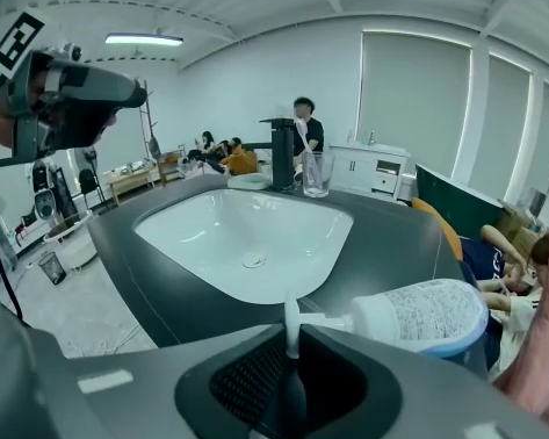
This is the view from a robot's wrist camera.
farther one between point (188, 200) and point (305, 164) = point (188, 200)
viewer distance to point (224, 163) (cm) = 306.7
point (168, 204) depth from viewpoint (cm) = 43.2
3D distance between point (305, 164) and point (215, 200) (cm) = 25.1
